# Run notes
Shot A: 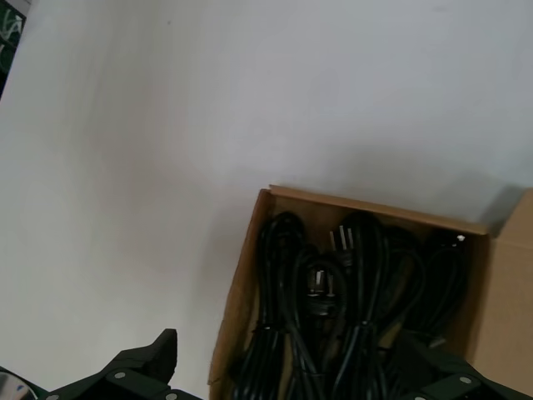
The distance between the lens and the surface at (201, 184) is 335 millimetres.
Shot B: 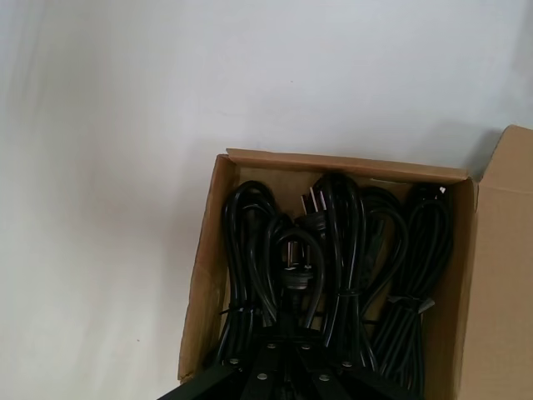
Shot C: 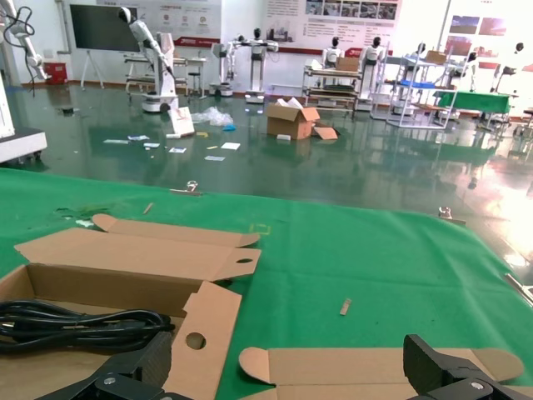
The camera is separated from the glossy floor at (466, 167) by 3343 millimetres.
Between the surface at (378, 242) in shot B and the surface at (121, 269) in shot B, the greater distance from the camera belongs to the surface at (121, 269) in shot B.
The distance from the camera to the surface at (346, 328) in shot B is 247 millimetres.
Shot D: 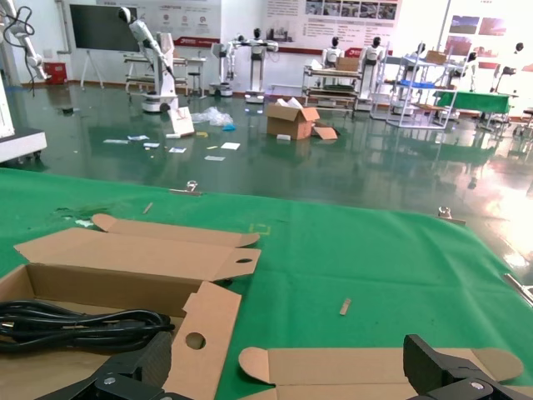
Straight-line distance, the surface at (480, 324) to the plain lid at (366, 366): 196 millimetres.
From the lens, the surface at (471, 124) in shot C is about 4897 millimetres away.
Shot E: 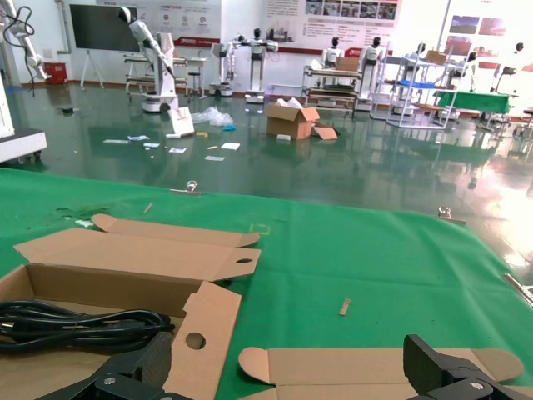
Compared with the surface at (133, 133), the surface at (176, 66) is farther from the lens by 1799 millimetres.
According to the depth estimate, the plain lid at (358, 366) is 362 millimetres from the camera.
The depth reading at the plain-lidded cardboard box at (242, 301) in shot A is 303 millimetres.
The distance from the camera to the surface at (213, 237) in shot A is 335 millimetres.
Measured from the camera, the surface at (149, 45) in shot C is 4121 millimetres away.
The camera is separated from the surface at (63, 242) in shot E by 477 millimetres.
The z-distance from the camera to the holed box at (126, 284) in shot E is 403 millimetres.
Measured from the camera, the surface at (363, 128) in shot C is 4336 millimetres away.
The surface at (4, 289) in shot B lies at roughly 318 millimetres from the camera.
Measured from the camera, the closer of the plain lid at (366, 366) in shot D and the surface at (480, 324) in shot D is the plain lid at (366, 366) in shot D.
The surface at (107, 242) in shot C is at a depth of 509 millimetres.
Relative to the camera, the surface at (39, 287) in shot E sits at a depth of 407 millimetres.
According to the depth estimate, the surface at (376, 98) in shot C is 4880 millimetres from the camera.
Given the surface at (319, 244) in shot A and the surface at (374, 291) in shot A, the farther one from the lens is the surface at (319, 244) in shot A.
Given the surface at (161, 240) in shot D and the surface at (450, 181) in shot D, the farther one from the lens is the surface at (450, 181) in shot D.
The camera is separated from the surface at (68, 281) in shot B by 314 millimetres.
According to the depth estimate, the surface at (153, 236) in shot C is 573 millimetres from the camera.
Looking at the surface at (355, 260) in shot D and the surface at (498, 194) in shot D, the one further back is the surface at (498, 194) in shot D.
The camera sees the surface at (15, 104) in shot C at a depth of 3931 millimetres.
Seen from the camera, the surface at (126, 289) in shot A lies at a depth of 346 millimetres.
